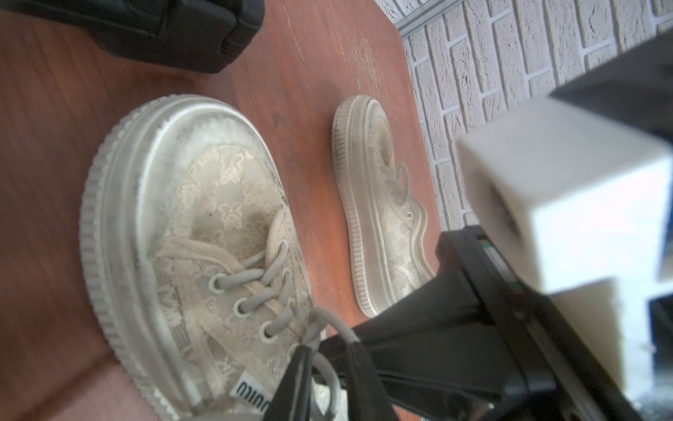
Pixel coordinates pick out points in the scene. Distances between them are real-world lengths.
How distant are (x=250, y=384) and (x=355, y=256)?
17.8 centimetres

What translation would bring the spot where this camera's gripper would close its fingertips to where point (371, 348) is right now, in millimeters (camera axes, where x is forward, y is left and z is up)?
(11, -18, -5)

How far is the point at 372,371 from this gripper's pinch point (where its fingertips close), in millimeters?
23

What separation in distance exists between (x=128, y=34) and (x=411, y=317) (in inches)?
6.94

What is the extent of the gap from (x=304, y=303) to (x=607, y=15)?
0.761 meters

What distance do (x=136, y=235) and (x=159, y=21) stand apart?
9.1 centimetres

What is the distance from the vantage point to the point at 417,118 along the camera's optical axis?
2.057ft

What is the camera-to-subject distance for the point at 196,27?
11.6 centimetres

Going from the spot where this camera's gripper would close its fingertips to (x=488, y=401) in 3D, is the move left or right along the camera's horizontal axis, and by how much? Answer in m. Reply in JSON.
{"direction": "right", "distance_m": 0.057}

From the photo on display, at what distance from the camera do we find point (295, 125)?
0.765 feet

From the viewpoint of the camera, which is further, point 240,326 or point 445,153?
point 445,153

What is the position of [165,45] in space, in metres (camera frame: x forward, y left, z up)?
(0.121, 0.085, 0.083)

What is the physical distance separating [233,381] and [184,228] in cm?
6.6

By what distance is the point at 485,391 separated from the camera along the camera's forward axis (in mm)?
84

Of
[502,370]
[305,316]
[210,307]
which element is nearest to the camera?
[502,370]

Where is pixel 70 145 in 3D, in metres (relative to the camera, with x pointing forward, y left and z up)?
(0.109, 0.121, 0.031)

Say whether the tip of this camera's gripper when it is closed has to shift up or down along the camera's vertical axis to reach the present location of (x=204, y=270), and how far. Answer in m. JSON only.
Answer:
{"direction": "up", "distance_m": 0.029}

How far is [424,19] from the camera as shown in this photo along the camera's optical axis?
0.610 meters

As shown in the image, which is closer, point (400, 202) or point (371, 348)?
point (371, 348)

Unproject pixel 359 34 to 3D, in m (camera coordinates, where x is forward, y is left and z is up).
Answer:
(0.401, -0.048, 0.292)

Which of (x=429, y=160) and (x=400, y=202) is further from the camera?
(x=429, y=160)

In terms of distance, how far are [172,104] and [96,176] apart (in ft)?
0.138

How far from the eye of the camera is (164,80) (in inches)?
5.69

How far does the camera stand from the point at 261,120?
0.659ft

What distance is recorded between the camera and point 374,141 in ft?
0.870

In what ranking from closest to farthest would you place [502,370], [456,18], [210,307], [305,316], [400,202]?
[502,370], [210,307], [305,316], [400,202], [456,18]

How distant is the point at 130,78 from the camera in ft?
0.430
